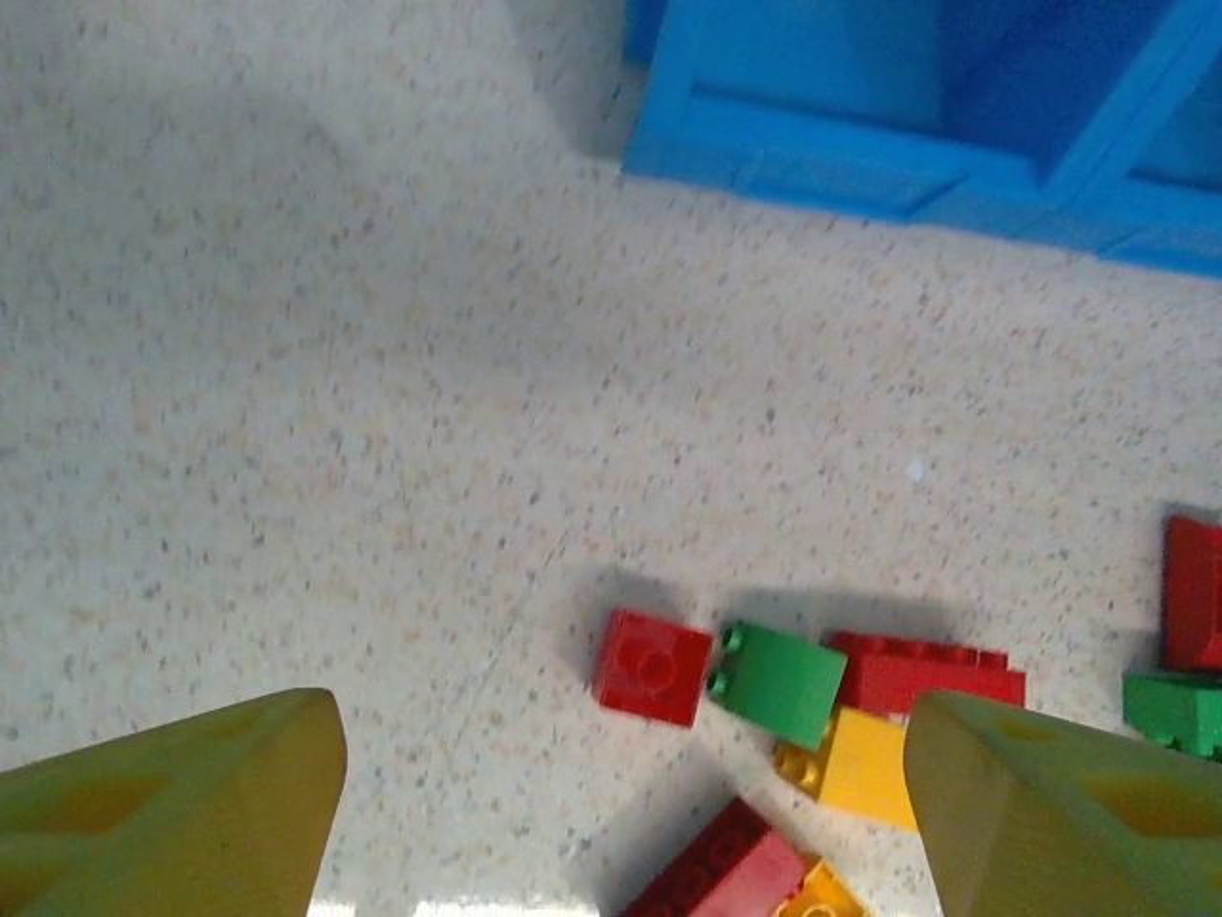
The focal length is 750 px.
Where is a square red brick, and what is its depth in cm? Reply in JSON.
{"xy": [653, 669], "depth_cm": 24.2}
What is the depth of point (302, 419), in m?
0.251
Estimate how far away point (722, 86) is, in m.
0.295
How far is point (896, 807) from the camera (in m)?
0.240
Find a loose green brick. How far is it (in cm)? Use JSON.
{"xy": [778, 679], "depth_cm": 24.5}
